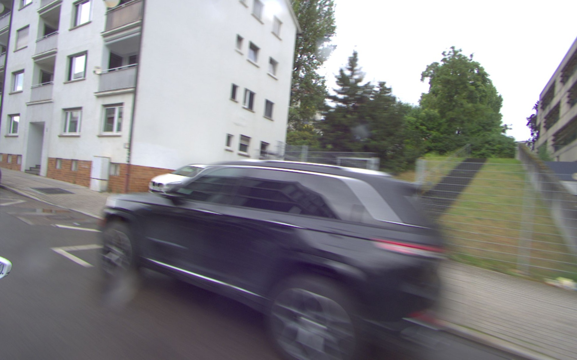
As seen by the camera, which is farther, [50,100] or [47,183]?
[50,100]

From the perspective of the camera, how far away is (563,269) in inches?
294

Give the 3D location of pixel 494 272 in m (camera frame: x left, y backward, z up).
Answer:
(-4.91, -7.11, -1.95)

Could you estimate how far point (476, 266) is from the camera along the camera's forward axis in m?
7.50

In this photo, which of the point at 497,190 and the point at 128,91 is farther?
the point at 497,190

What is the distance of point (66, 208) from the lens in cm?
910

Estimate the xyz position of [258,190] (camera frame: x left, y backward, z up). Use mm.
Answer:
(321, -3063, -27)

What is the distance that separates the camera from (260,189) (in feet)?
10.1

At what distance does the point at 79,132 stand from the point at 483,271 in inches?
703

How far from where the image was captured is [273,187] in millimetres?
3019

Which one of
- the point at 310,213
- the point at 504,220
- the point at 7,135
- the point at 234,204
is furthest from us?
the point at 7,135

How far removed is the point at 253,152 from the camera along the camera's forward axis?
19155 millimetres

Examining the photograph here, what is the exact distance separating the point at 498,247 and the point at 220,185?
8427mm

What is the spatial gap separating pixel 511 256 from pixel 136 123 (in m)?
13.9

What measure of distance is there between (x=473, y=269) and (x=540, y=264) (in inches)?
89.8

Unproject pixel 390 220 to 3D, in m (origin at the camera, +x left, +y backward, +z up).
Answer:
(-0.84, -2.45, -0.26)

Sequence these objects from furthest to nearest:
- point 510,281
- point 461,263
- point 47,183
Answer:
point 47,183 > point 461,263 > point 510,281

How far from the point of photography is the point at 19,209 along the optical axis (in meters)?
8.01

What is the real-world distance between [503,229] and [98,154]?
1668 centimetres

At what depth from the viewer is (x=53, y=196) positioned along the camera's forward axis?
34.6ft

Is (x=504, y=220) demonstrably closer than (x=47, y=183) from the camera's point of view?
Yes

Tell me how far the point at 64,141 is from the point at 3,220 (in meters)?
11.2

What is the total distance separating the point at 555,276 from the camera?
23.5 feet
